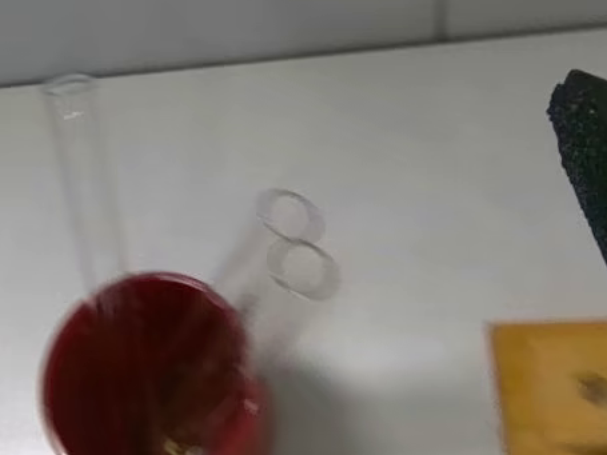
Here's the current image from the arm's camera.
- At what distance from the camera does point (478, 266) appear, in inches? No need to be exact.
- 17 in
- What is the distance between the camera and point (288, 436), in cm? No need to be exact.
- 40 cm
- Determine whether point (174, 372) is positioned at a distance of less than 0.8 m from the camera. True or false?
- true
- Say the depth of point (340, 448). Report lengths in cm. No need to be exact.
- 39 cm
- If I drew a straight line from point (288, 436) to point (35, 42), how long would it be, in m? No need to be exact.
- 0.25 m
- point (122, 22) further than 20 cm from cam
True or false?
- true
